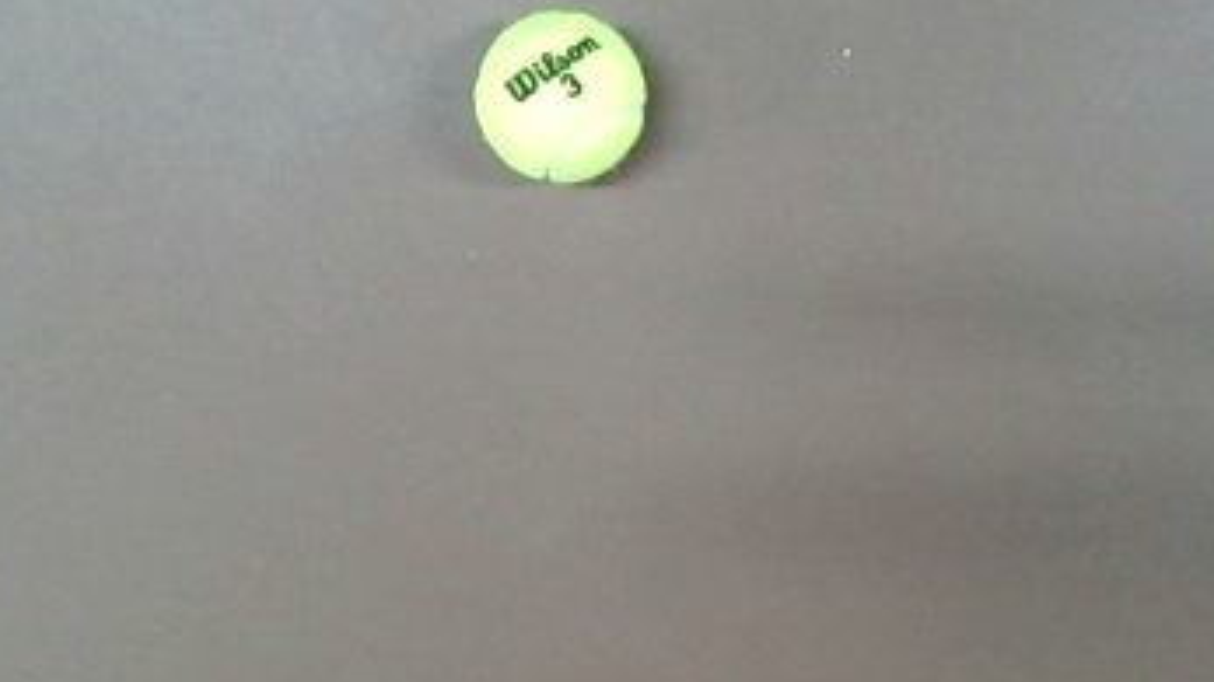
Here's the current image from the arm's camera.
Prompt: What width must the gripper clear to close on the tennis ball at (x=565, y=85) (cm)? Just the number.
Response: 6.8

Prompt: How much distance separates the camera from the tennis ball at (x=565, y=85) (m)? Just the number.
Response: 0.524

